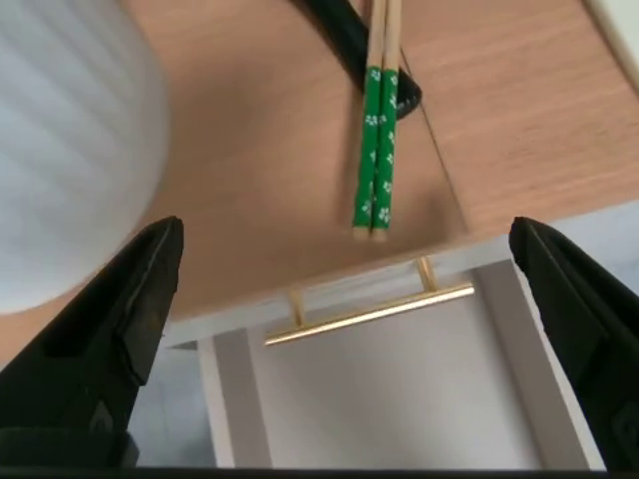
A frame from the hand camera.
Along the camera's viewing axis, the black utensil at <352, 39> is 0.223 m out.
Of the two, the spot at pixel <116, 153> and the spot at pixel <204, 174>, the one nearest the camera is the spot at pixel <116, 153>.
Between the spot at pixel <457, 409> and the spot at pixel <563, 208>, the nearer to the camera turns out to be the spot at pixel <563, 208>.
Seen from the camera, the spot at pixel <382, 256> lies at a depth of 0.202 m.
